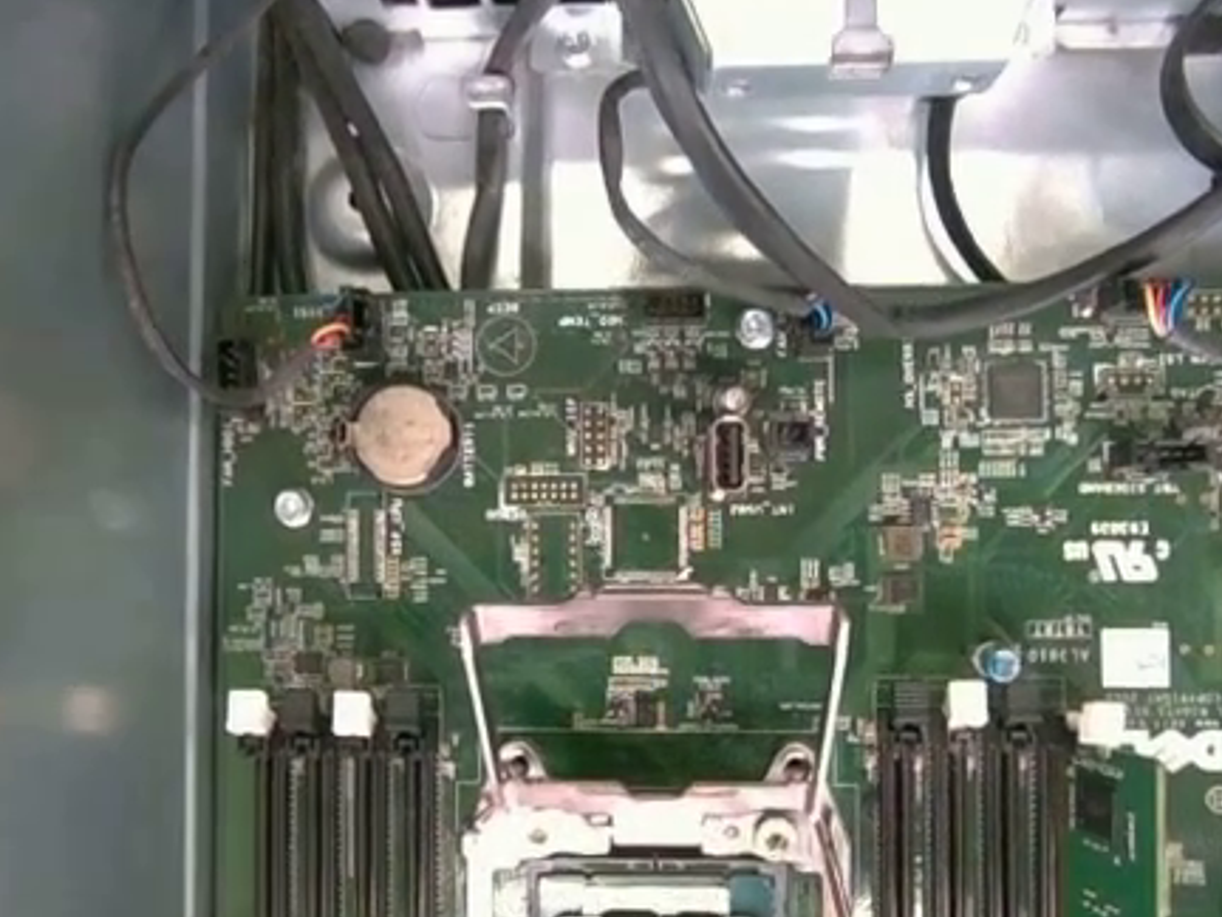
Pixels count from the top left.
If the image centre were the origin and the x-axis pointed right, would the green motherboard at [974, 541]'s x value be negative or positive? positive
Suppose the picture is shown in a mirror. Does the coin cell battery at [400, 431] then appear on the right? yes
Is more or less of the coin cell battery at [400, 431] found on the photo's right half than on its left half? less
